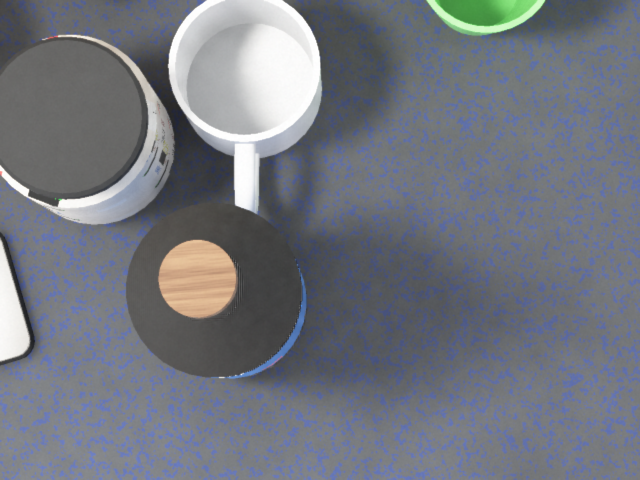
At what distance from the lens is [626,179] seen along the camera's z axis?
4.123ft

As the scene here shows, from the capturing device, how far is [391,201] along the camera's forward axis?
1257mm

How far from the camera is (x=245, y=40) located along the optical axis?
4.130 feet

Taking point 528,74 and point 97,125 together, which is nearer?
point 97,125

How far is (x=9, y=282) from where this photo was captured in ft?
4.097

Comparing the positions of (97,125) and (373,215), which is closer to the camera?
(97,125)

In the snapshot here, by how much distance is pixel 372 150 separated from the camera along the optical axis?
4.130ft

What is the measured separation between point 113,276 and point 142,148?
0.480 feet

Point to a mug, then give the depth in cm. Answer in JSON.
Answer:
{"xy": [246, 82], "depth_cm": 125.8}

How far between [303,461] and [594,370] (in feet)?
0.507

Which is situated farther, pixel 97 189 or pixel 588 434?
pixel 588 434

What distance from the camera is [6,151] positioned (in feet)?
3.660

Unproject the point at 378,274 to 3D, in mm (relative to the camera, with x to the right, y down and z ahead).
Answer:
(30, 18, 1255)

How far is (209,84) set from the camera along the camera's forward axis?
4.126 ft

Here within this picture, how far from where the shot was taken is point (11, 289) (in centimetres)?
124.9

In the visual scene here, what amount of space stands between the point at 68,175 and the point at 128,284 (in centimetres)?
7.5

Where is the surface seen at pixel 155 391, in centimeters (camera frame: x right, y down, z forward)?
(-8.4, 7.7, 125.3)

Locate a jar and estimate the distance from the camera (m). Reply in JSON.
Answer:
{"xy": [82, 130], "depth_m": 1.116}

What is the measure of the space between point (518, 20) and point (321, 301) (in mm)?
182
